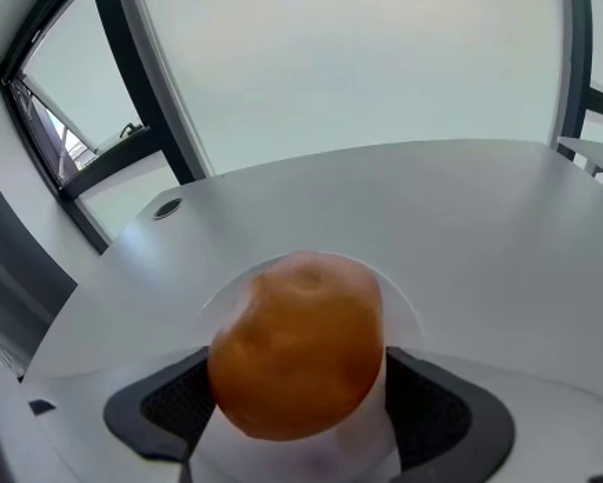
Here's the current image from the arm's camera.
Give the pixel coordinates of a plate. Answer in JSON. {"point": [410, 300]}
